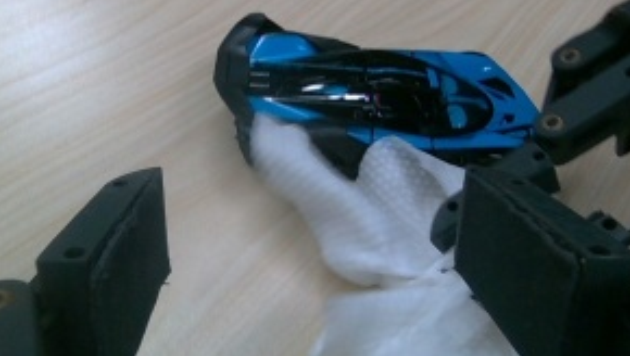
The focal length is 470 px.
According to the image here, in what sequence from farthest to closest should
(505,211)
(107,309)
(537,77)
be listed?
(537,77) → (505,211) → (107,309)

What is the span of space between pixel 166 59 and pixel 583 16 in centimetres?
26.6

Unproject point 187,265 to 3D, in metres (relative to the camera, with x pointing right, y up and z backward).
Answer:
(-0.047, -0.032, -0.171)

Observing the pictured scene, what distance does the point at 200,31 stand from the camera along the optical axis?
0.818 feet

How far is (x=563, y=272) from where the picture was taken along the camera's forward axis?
0.07 metres

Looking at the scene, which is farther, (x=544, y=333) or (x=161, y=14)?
(x=161, y=14)

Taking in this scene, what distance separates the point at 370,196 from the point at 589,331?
0.11m

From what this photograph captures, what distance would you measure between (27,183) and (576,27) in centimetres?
32.4

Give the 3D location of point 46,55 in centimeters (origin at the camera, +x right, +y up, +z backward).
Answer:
(-13.3, 6.1, -22.0)

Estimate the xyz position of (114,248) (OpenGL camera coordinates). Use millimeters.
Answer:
(-29, -10, -66)

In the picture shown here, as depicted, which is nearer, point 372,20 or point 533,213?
point 533,213

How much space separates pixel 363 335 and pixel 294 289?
0.03 meters

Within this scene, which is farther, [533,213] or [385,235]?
[385,235]

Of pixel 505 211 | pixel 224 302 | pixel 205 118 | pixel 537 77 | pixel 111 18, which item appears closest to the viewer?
pixel 505 211

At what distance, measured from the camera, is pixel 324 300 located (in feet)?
0.57

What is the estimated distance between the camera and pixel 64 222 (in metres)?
0.17

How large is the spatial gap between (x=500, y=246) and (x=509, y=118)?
14.3 cm

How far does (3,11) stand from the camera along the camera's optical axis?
0.767 ft

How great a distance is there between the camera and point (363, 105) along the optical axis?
0.635 ft

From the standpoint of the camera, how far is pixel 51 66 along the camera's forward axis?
216 mm

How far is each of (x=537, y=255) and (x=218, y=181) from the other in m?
0.14

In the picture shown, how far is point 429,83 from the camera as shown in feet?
0.66

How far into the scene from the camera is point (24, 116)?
0.20m
